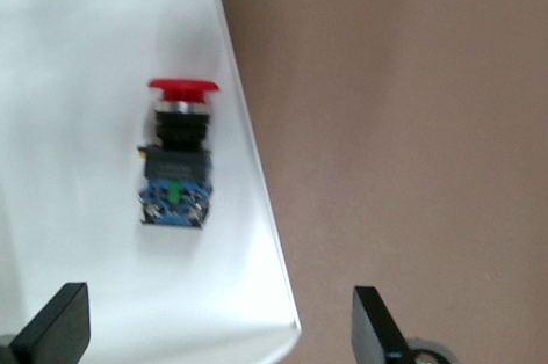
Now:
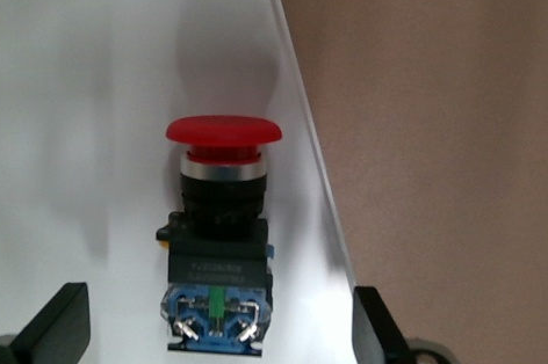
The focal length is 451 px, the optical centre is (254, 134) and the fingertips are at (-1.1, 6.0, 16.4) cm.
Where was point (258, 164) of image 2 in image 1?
[204, 106]
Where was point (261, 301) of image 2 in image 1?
[202, 192]
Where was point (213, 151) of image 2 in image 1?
[175, 94]
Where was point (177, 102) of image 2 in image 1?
[154, 72]
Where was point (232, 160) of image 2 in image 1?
[187, 101]
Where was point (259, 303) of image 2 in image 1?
[201, 193]
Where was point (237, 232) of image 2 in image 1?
[189, 146]
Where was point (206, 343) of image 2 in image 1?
[166, 219]
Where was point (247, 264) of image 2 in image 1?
[194, 166]
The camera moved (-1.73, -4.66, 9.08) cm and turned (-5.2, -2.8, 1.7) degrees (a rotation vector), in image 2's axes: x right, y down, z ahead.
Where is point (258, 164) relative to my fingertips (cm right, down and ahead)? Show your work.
Same point in image 1: (204, 106)
Lens distortion: small
With the camera's turn undone = (204, 106) rotated by (5.2, 2.8, -1.7) degrees = (224, 66)
Shift in y = 66 - 164 = -98 px
Pixels from centre = 66 - 134 = -68 px
Depth = (focal length * move down - pixels from centre * move ahead) / shift = (451 * (-4.66) - (-68) * 9.08) / (-98) = (-2101.66 - (-617.44)) / (-98) = -1484.22 / (-98) = 15.1 cm
Right of the camera = (x - centre x) * depth / focal length = (258 - 254) * 15.1 / 451 = 0.1 cm
Down from the camera = (y - centre y) * depth / focal length = (164 - 134) * 15.1 / 451 = 1.0 cm
From the fingertips = (right, down, depth) - fingertips = (0.1, 1.0, 15.1) - (-1.1, 6.0, 16.4) = (1.2, -5.0, -1.3) cm
Between the fingers? no
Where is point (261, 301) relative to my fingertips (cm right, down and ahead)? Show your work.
Same point in image 1: (202, 192)
Lens distortion: small
With the camera's turn undone = (202, 192) rotated by (5.2, 2.8, -1.7) degrees = (226, 152)
Shift in y = 152 - 301 = -149 px
Pixels from centre = 152 - 134 = 18 px
Depth = (focal length * move down - pixels from centre * move ahead) / shift = (451 * (-4.66) - 18 * 9.08) / (-149) = (-2101.66 - 163.44) / (-149) = -2265.1 / (-149) = 15.2 cm
Right of the camera = (x - centre x) * depth / focal length = (261 - 254) * 15.2 / 451 = 0.2 cm
Down from the camera = (y - centre y) * depth / focal length = (301 - 134) * 15.2 / 451 = 5.6 cm
From the fingertips = (right, down, depth) - fingertips = (0.2, 5.6, 15.2) - (-1.1, 6.0, 16.4) = (1.3, -0.4, -1.2) cm
Between the fingers? yes
